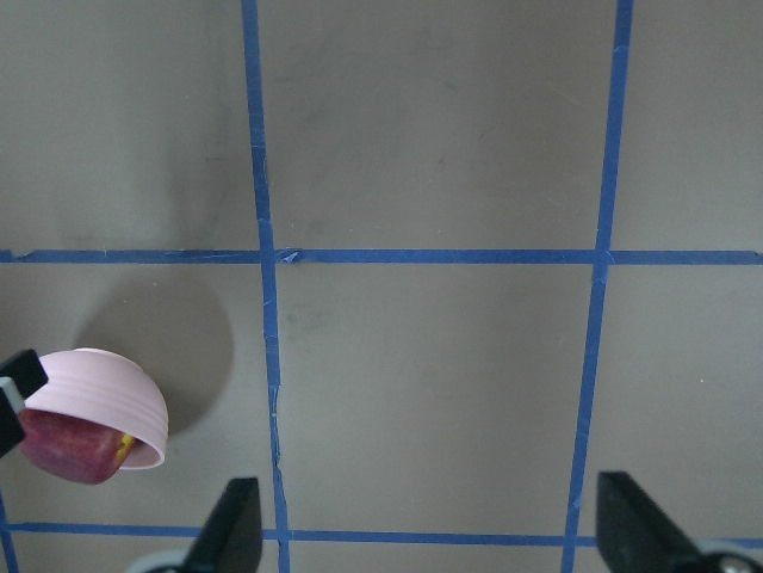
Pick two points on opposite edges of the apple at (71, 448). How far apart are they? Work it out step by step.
Real size ~ 4.2 cm
Endpoints: (64, 478), (79, 420)
Size in pixels = sqrt((79 - 64)**2 + (478 - 420)**2) = 60 px
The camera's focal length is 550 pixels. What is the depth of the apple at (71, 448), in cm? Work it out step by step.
Depth = focal length * real size / size in pixels = 550 * 4.2 / 60 = 38.5 cm
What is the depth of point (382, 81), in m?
0.36
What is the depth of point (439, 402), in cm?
42.1
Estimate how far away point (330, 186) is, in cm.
38.0
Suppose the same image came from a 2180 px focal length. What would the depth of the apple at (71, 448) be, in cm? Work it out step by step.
Depth = focal length * real size / size in pixels = 2180 * 4.2 / 60 = 152.6 cm
